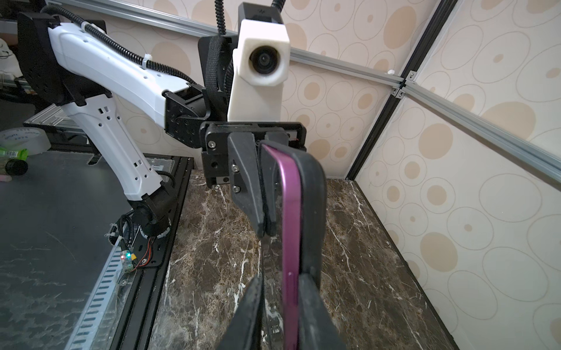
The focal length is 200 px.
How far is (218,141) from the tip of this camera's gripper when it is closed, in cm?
12.3

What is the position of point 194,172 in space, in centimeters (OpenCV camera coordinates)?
(-31.6, -0.4, 72.3)

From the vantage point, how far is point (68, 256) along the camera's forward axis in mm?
439

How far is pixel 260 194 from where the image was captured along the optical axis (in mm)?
136

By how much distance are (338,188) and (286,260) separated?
81.6 centimetres

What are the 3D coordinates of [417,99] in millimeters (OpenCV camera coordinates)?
(474, -243, 683)

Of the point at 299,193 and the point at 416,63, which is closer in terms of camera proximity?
the point at 299,193

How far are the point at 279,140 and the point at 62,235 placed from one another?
2.023 feet

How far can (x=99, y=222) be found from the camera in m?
0.51

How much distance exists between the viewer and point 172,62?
56.9 cm

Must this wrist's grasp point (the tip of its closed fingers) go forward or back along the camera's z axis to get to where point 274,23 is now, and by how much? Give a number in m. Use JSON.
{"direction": "forward", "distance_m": 0.039}

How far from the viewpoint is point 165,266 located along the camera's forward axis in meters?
0.47

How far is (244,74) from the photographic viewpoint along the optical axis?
139 millimetres

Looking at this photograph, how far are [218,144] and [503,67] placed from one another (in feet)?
2.30

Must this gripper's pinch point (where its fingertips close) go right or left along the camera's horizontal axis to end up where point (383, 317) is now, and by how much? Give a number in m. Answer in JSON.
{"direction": "right", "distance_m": 0.266}

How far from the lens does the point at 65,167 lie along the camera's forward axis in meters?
0.60

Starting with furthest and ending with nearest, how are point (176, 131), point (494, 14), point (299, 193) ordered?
1. point (494, 14)
2. point (176, 131)
3. point (299, 193)

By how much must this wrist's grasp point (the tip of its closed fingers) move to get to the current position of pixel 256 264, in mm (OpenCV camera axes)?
(-64, 179, 433)

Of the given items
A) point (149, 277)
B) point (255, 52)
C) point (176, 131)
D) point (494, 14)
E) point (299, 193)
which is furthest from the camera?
point (494, 14)

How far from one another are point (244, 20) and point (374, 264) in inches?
27.08

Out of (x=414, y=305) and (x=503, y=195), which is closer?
(x=503, y=195)

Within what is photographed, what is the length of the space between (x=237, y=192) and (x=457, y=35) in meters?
0.79

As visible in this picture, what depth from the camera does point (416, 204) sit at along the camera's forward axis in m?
0.67

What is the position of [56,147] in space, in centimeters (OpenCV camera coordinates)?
(-74.3, -8.1, 65.0)

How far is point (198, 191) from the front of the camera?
66.1 centimetres

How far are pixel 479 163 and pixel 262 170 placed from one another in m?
0.64

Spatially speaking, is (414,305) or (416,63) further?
(416,63)
